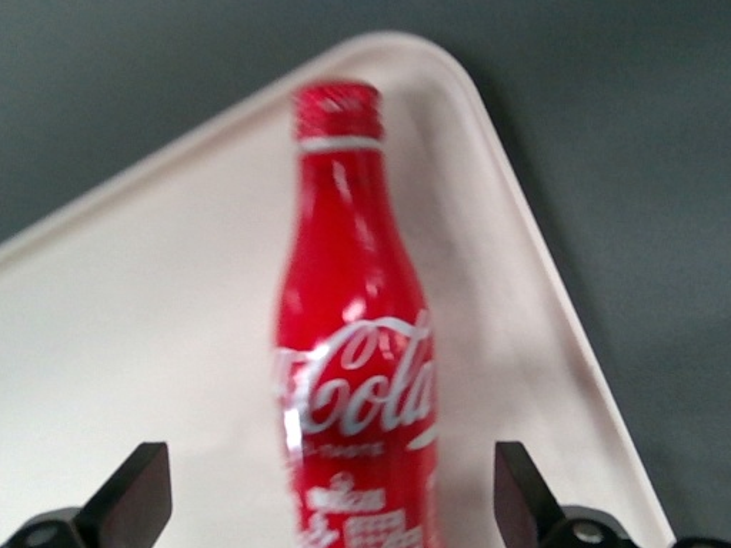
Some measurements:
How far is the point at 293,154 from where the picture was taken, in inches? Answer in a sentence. The camera is 8.6 inches from the point at 293,154.
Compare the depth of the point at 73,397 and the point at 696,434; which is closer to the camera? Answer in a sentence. The point at 696,434 is closest.
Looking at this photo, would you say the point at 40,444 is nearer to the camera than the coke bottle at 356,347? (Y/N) N
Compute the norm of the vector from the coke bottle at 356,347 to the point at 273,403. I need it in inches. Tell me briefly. About 3.2 inches apart.
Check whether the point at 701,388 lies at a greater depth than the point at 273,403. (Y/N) N
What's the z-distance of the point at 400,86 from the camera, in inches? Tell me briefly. Roughly 8.1 inches.
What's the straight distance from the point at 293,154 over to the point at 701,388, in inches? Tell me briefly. Straight line: 6.7 inches.
